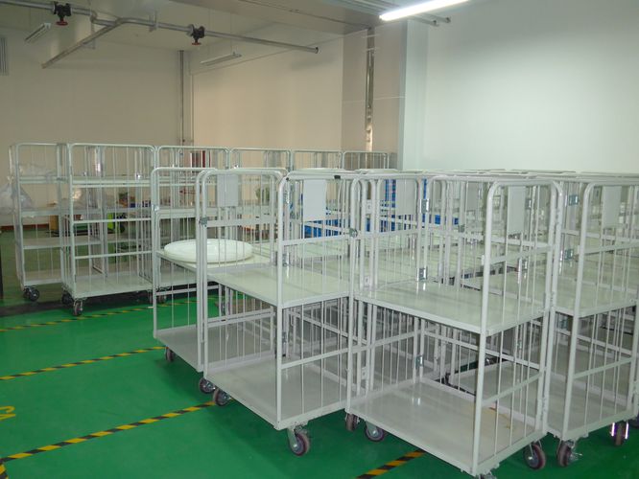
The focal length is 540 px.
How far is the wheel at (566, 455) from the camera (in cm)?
281.7
